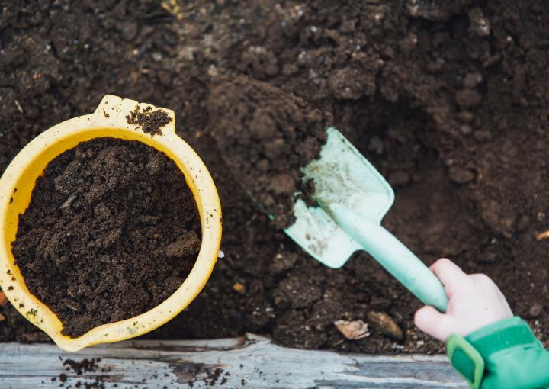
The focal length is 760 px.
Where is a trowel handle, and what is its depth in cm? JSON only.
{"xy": [393, 257], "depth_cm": 49.8}
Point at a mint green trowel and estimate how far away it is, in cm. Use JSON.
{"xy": [357, 219], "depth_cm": 52.8}
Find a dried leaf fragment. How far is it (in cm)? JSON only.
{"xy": [352, 329], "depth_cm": 54.0}
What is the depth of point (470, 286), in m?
0.470
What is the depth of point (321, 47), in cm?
55.3
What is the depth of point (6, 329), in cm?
53.2
